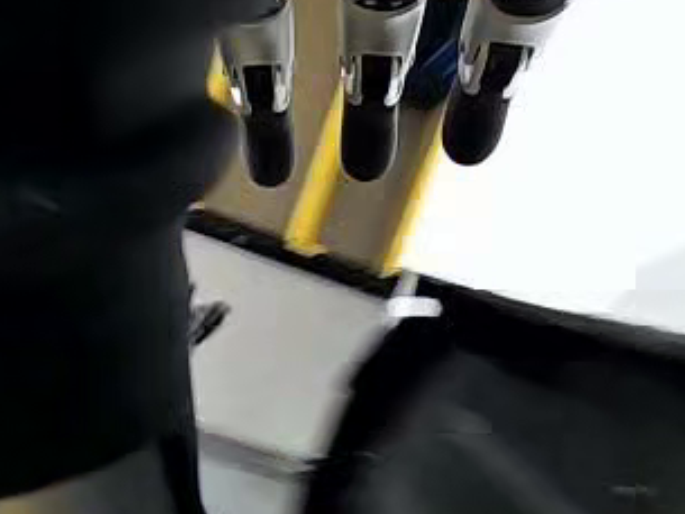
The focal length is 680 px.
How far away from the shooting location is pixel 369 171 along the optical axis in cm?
18.1

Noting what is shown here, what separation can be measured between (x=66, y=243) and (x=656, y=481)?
3.97 inches

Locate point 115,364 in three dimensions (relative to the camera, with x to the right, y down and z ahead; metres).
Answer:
(-0.022, 0.010, 0.063)

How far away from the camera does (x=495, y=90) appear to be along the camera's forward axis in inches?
5.66

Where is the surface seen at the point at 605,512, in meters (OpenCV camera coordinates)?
(0.048, 0.047, 0.123)

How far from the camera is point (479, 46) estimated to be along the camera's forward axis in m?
0.14

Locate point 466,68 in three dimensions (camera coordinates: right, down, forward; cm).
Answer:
(2.6, -4.0, 14.4)

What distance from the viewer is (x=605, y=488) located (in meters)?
0.12

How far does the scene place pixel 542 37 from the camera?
0.13m

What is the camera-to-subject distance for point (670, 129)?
166 millimetres

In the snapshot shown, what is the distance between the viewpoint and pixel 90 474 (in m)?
0.07

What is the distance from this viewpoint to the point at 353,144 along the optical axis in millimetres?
174

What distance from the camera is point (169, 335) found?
0.07 m

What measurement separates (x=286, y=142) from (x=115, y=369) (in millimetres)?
108
